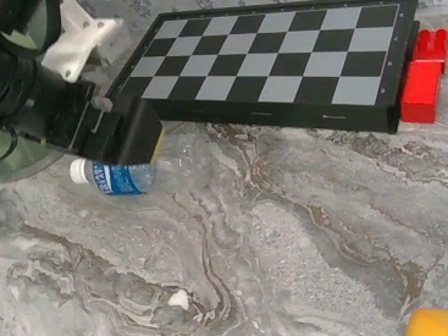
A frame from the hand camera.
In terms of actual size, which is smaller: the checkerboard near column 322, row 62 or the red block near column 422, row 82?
the red block

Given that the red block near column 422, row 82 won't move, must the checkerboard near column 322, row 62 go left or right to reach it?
right

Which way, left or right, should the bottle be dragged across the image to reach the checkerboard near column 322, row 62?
right

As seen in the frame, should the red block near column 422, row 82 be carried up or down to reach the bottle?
down

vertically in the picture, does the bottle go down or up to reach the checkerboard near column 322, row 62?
up

